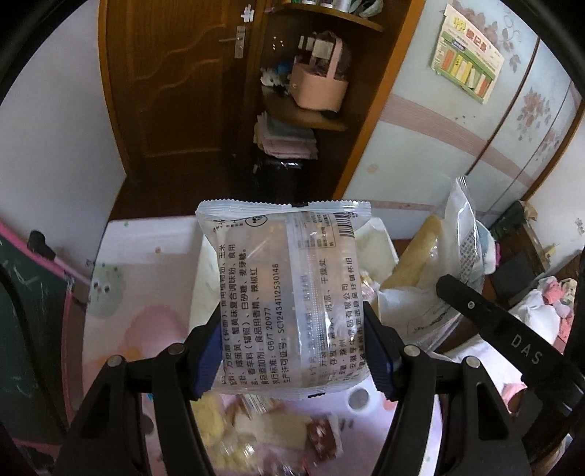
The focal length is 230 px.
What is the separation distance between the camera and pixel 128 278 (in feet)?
1.122

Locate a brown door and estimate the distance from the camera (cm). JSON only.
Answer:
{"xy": [176, 84], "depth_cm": 87.4}

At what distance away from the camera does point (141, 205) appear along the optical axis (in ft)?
3.939

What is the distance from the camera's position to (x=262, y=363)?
0.090 meters

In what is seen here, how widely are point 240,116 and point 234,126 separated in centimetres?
7.5

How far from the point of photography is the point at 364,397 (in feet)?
1.003

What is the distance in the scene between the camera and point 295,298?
97 mm

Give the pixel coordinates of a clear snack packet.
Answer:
(283, 293)

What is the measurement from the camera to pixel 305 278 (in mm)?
100

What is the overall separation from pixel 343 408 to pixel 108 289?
0.472m

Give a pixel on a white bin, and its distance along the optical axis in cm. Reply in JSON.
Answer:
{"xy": [378, 239], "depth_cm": 40.7}

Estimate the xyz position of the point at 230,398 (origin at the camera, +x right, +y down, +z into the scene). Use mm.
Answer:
(-91, 228, 278)

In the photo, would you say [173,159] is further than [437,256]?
Yes

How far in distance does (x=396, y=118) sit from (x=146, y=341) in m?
0.950

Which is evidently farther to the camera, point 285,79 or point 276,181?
point 276,181

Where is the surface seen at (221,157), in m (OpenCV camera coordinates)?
(-0.466, -0.607, 1.373)

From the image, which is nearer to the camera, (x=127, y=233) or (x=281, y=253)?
(x=281, y=253)

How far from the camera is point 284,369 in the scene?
90 millimetres

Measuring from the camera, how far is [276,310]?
95 mm

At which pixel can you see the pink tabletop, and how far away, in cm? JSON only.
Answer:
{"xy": [146, 264], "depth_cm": 36.6}
